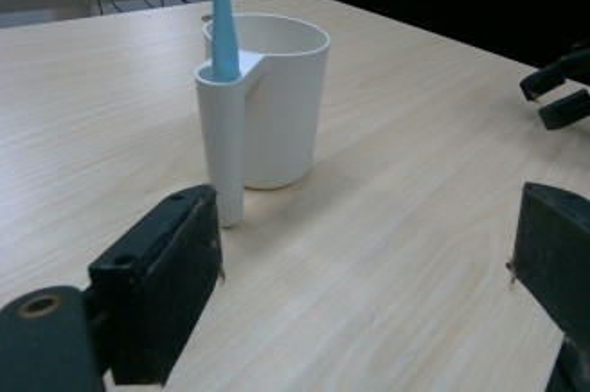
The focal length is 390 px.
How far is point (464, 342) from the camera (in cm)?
19.7
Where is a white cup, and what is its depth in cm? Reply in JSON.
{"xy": [259, 108], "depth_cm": 22.5}
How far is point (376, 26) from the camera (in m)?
0.612
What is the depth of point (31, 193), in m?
0.239
